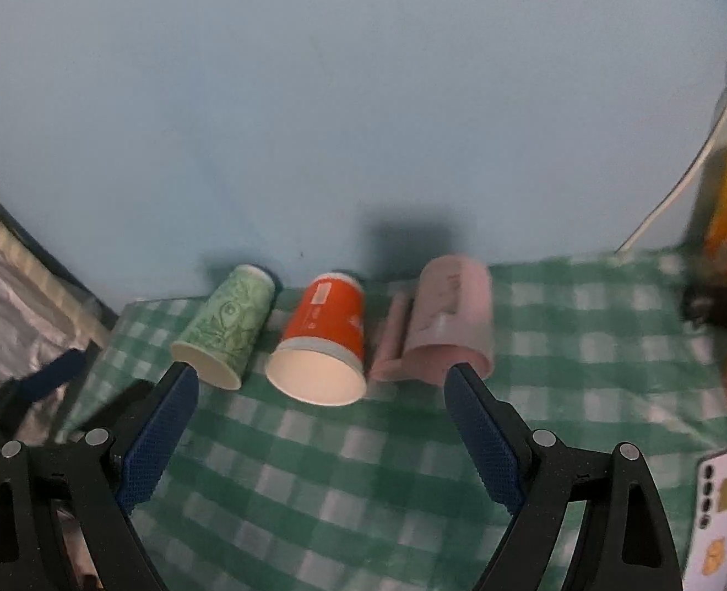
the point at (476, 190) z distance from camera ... 28.5 cm
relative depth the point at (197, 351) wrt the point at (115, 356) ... -14.8 cm
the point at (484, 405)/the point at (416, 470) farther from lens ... the point at (416, 470)
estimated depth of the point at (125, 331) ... 48.2 cm
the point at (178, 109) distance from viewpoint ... 24.6 cm
